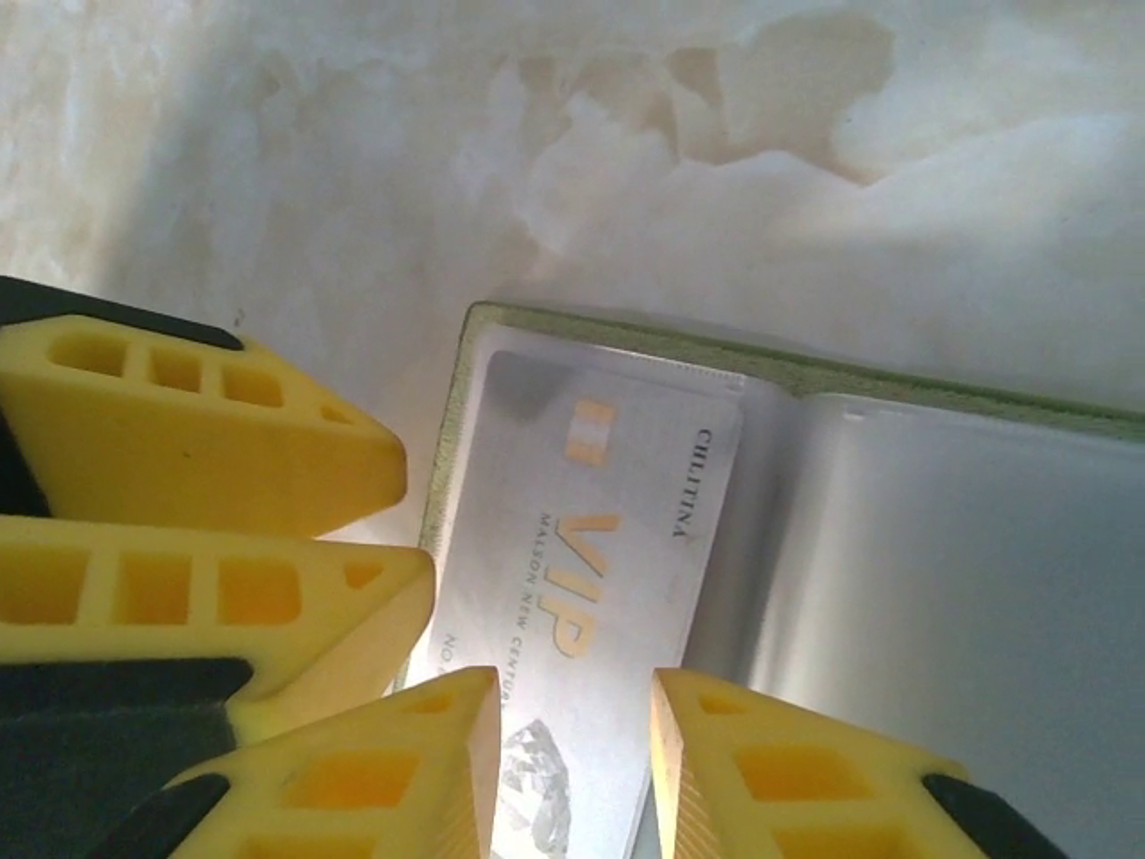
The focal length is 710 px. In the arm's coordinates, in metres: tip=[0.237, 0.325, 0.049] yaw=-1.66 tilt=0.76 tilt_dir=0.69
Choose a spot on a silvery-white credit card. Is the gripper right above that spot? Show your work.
Silvery-white credit card: pixel (591, 473)
Spot straight below the gripper: (665, 660)
Gap right in the image ≈ -0.015 m
Gap up in the image ≈ 0.031 m
Image right, in the arm's axes = (cos(yaw), sin(yaw)) = (cos(-1.66), sin(-1.66)) = (-0.089, -0.996)
Image up, in the arm's axes = (-sin(yaw), cos(yaw)) = (0.996, -0.089)
Move = gap right × image right + gap up × image up = -0.015 × (-0.089, -0.996) + 0.031 × (0.996, -0.089) = (0.032, 0.012) m
Goal = tip + move = (0.237, 0.325) + (0.032, 0.012) = (0.269, 0.337) m
Distance to move = √(0.032² + 0.012²) = 0.034 m
Lined up (within 0.02 m)? 0.034 ≥ 0.02, so no
